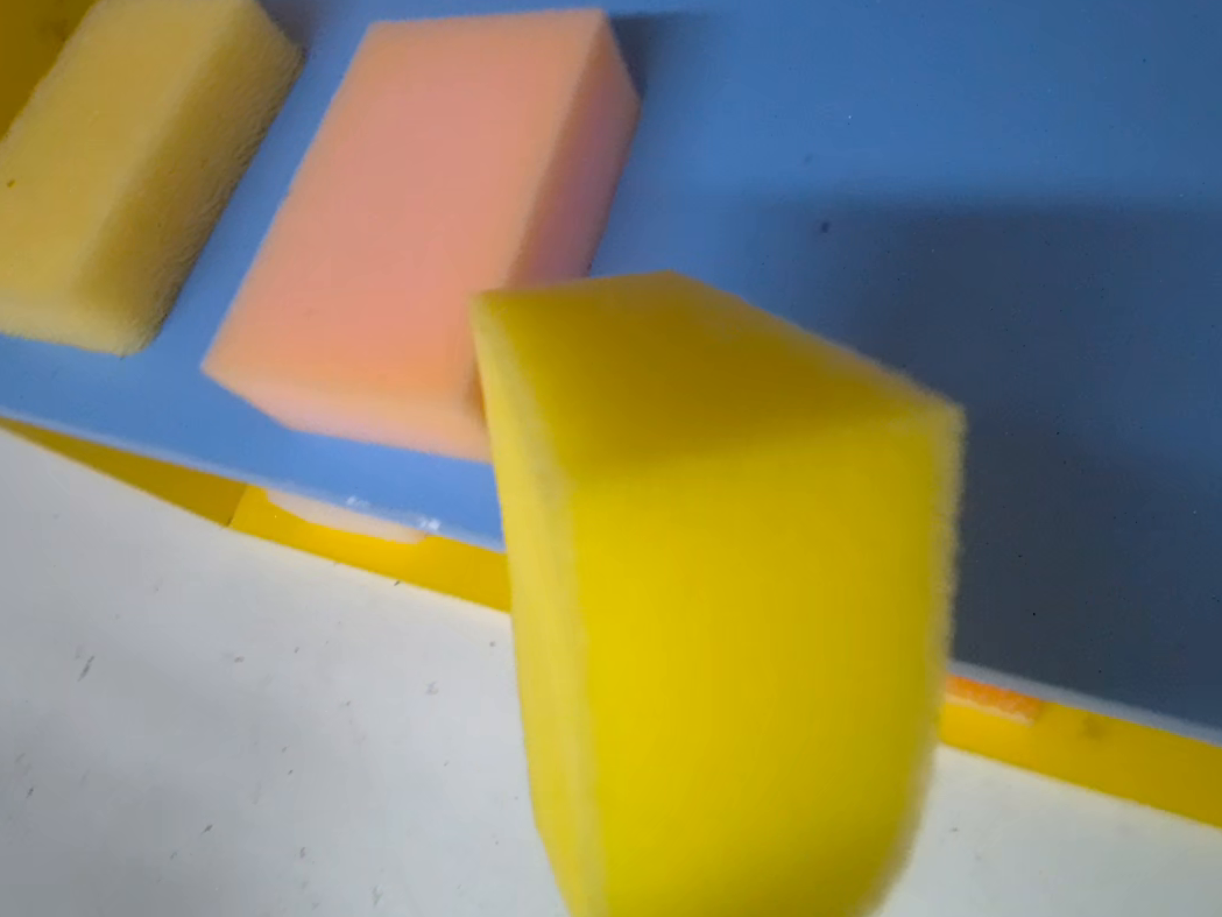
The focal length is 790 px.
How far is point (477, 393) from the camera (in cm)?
15.6
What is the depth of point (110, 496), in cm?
41.6
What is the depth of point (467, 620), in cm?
33.1
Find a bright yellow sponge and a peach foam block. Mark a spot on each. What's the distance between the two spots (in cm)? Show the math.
Bright yellow sponge: pixel (78, 228), depth ≈ 21.5 cm
Peach foam block: pixel (466, 156), depth ≈ 17.8 cm
Difference in the image plane ≈ 11.7 cm
Depth difference = 21.5 − 17.8 = 3.7 cm
Total distance = √(difference in the image plane² + depth difference²) = √(11.7² + 3.7²) = 12.3 cm
